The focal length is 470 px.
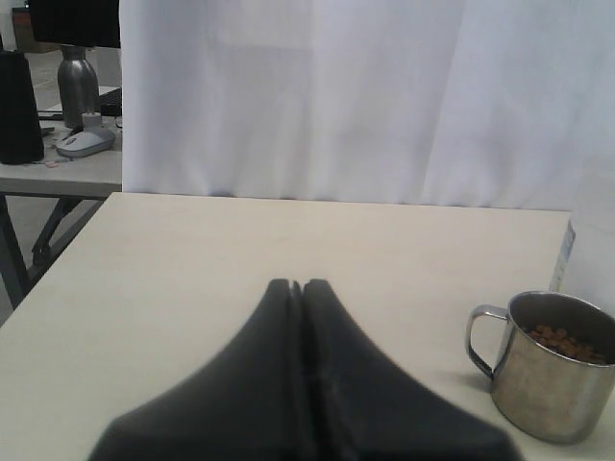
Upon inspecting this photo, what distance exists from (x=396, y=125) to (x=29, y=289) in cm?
73.1

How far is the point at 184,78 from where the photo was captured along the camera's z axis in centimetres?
61.0

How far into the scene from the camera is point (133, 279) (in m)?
0.492

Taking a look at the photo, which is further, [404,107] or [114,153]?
[114,153]

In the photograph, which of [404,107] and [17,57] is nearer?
[404,107]

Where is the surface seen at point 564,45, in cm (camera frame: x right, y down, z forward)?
(32.7, -20.7, 60.5)

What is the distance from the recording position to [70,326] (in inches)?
16.64

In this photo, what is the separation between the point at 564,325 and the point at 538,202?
36.7 centimetres

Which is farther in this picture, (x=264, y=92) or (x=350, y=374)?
(x=264, y=92)

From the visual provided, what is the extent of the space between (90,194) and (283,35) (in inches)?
15.51

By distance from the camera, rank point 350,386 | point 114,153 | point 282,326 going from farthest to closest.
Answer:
point 114,153, point 282,326, point 350,386

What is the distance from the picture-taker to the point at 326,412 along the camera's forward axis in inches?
2.40

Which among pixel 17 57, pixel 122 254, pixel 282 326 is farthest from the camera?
pixel 17 57

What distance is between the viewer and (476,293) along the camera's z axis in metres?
0.504

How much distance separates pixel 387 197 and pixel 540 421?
39.5 cm

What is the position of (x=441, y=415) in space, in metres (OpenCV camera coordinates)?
(0.017, 0.026, 0.060)

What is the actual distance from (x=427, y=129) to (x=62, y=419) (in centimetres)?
52.5

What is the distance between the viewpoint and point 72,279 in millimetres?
487

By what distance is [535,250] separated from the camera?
595 mm

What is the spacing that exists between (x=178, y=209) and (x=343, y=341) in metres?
0.586

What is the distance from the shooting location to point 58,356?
0.390 m

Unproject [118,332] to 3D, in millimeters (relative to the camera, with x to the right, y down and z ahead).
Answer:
(-164, 109, 418)

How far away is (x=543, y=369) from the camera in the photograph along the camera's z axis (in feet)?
1.055
